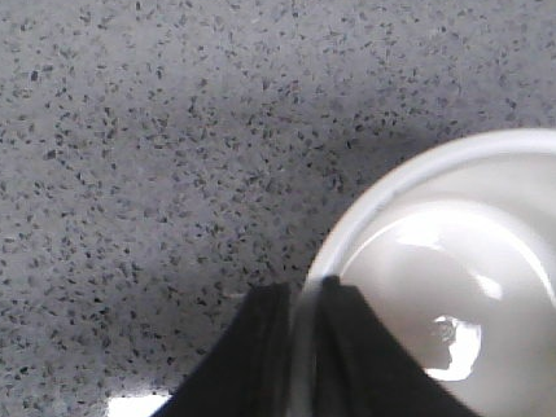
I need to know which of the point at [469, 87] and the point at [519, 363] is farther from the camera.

point at [469, 87]

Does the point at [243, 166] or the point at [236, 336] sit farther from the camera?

point at [243, 166]

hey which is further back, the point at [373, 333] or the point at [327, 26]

point at [327, 26]

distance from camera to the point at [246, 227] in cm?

20.8

